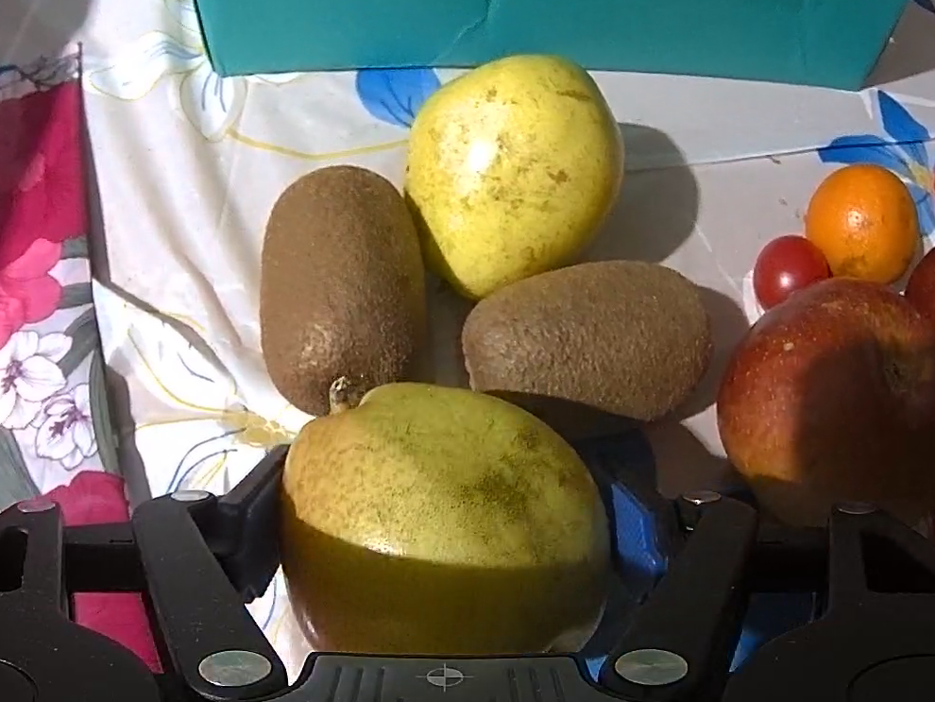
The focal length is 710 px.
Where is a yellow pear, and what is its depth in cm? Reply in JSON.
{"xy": [442, 523], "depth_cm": 10.3}
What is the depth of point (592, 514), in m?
0.115
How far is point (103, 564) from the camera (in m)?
0.085
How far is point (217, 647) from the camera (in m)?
0.064
